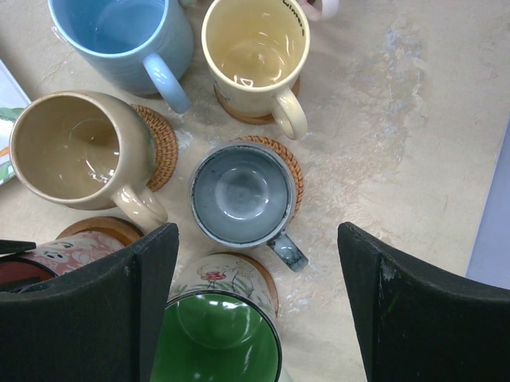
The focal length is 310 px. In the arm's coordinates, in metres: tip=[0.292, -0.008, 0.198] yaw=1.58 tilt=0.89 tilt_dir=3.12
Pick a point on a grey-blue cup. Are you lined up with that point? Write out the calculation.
Grey-blue cup: pixel (240, 192)
Going straight down, the gripper lands at: (253, 209)
Gap right in the picture ~ -0.013 m
Gap up in the picture ~ 0.018 m
Picture right, in the arm's axes = (cos(yaw), sin(yaw)) = (cos(1.58), sin(1.58)) = (-0.009, 1.000)
Picture up, in the arm's axes = (-sin(yaw), cos(yaw)) = (-1.000, -0.009)
Move = gap right * picture right + gap up * picture up = -0.013 * (-0.009, 1.000) + 0.018 * (-1.000, -0.009) = (-0.018, -0.013) m
Goal = tip + move = (0.292, -0.008) + (-0.018, -0.013) = (0.274, -0.021) m
Length of the move = sqrt((-0.018)**2 + (-0.013)**2) = 0.022 m
Lined up (within 0.02 m)? 0.022 >= 0.02, so no
